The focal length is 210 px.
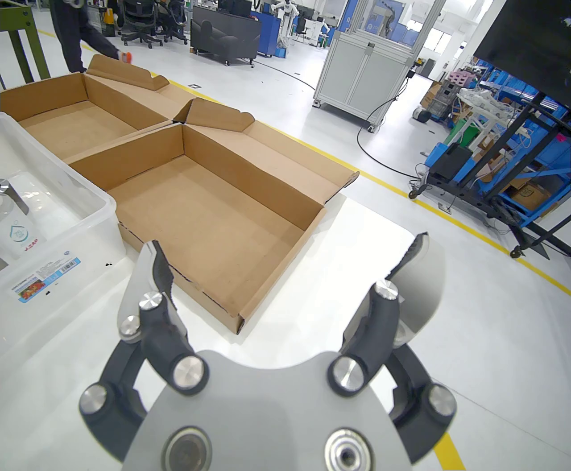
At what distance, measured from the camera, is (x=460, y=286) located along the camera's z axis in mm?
1221

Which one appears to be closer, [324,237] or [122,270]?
[122,270]

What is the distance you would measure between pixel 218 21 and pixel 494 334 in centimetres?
448.0

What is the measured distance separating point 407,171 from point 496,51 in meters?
1.097

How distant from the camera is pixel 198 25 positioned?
3.046 meters

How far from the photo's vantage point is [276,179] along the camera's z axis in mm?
374

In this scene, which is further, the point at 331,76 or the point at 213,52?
the point at 213,52

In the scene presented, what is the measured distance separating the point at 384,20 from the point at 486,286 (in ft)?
9.500

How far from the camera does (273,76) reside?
11.302ft

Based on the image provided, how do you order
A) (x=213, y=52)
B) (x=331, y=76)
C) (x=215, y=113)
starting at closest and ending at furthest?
(x=215, y=113)
(x=331, y=76)
(x=213, y=52)

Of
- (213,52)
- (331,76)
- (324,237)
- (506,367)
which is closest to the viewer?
(324,237)

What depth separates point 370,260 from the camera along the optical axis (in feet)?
1.276

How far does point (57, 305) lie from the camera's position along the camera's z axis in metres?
0.227

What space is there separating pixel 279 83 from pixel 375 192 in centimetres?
263.3

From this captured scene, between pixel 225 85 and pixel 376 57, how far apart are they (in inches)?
71.08

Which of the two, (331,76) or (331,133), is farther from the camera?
(331,76)

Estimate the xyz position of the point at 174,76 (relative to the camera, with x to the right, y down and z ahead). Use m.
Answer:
(-1.260, -1.750, 2.428)

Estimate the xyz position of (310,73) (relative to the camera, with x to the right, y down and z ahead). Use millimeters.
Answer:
(598, -3170, 4345)

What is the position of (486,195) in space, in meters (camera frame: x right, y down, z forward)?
(1.759, -0.263, 1.731)

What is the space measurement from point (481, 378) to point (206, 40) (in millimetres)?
4648

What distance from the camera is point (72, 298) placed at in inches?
9.54

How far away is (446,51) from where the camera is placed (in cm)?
455.5

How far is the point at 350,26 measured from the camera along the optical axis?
2.312 metres
